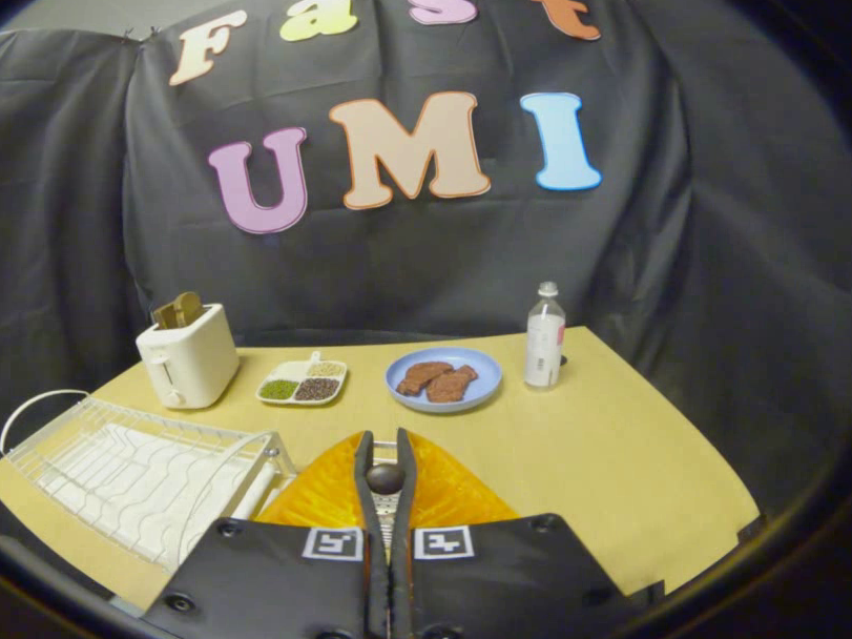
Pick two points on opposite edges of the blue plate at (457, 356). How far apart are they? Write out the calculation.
Actual size ≈ 20.3 cm
Edge pixels: (386, 380), (500, 380)
Size in pixels = 500 - 386 = 114 px
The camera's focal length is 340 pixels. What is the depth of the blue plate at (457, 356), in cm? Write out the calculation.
Distance = focal length × actual size / size in pixels = 340 × 20.3 / 114 = 60.5 cm
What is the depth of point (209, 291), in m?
0.93
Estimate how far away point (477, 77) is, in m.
0.68
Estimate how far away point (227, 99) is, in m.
0.75
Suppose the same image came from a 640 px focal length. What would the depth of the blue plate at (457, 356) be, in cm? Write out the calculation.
Distance = focal length × actual size / size in pixels = 640 × 20.3 / 114 = 114.0 cm
